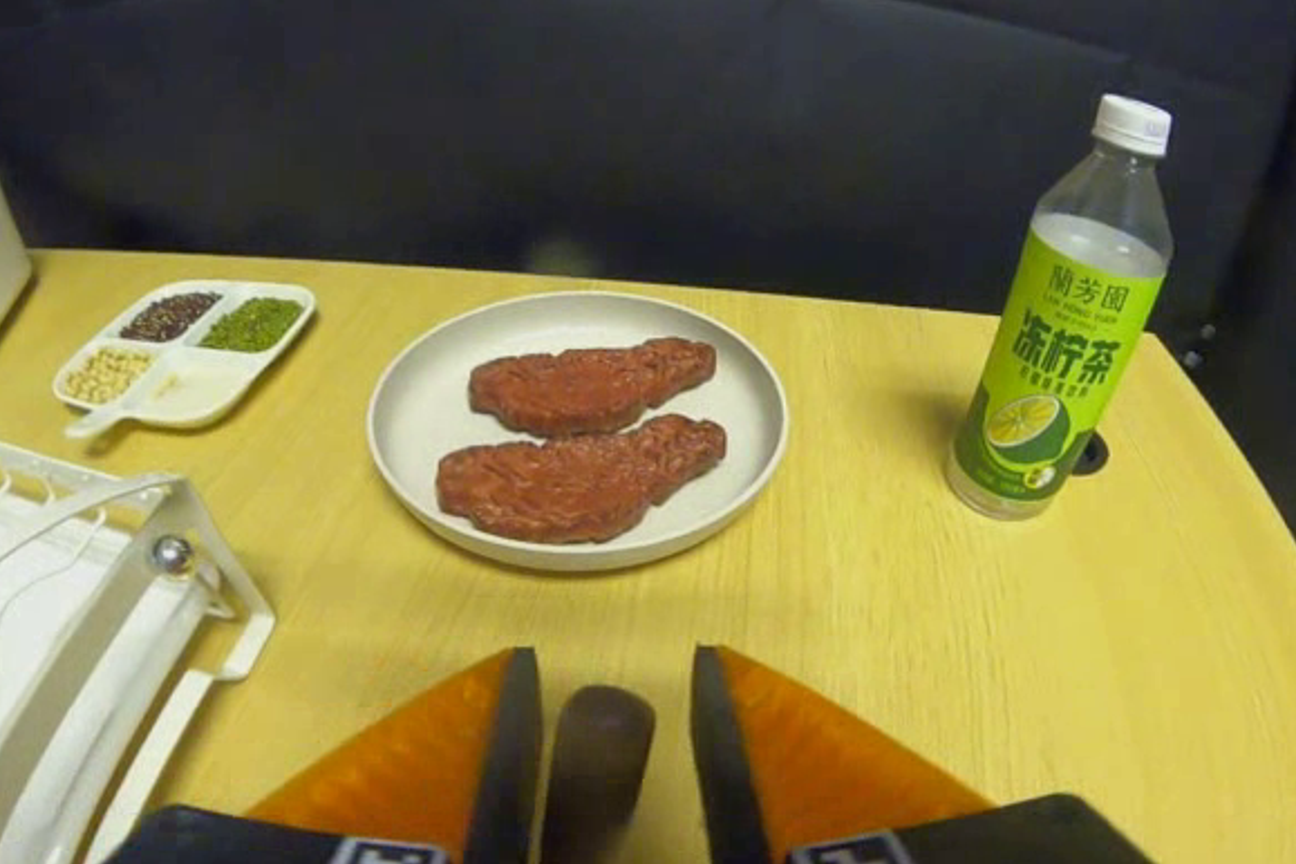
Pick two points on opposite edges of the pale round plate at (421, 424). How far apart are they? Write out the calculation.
Actual size ≈ 19.5 cm
Opposite edges: (368, 430), (786, 430)
Size in pixels = 786 − 368 = 418 px
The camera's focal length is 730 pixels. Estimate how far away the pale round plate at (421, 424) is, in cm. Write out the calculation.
Depth = focal length × actual size ÷ size in pixels = 730 × 19.5 ÷ 418 = 34.1 cm
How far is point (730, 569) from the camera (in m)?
0.28
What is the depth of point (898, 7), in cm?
44.9
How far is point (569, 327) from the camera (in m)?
0.41
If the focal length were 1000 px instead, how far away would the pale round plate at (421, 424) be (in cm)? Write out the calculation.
Depth = focal length × actual size ÷ size in pixels = 1000 × 19.5 ÷ 418 = 46.7 cm
